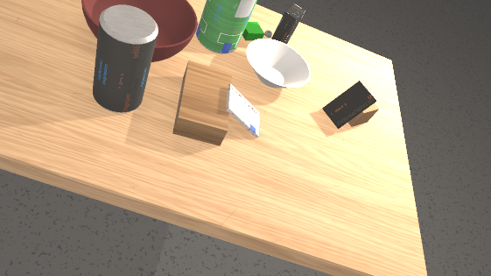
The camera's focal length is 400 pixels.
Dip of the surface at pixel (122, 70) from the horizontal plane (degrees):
90
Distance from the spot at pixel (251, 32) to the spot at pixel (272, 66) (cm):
7.3
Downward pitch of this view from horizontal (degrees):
45
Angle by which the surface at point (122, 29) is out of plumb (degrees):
90
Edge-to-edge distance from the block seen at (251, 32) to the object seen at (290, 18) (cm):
1.5
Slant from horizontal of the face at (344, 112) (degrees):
49
